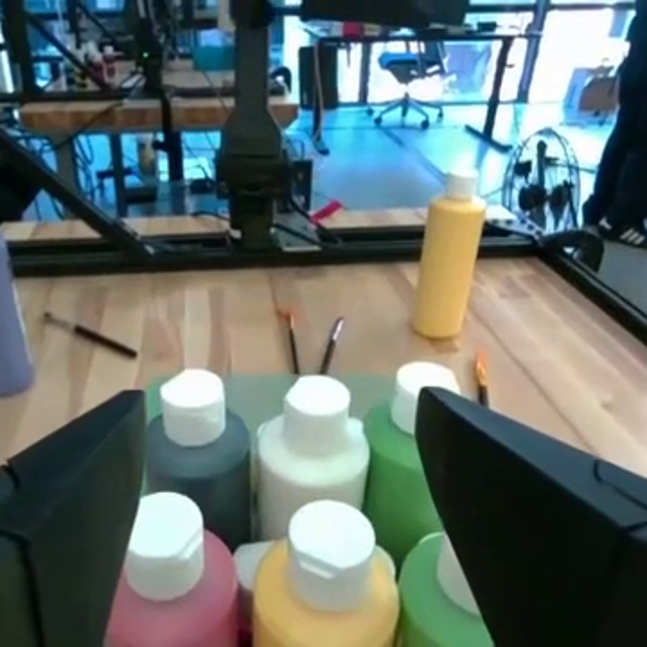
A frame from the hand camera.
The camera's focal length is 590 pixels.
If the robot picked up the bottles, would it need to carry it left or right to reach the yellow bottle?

Right

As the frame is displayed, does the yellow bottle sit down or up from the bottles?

Up

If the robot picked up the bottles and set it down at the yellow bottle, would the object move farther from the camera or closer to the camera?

Farther

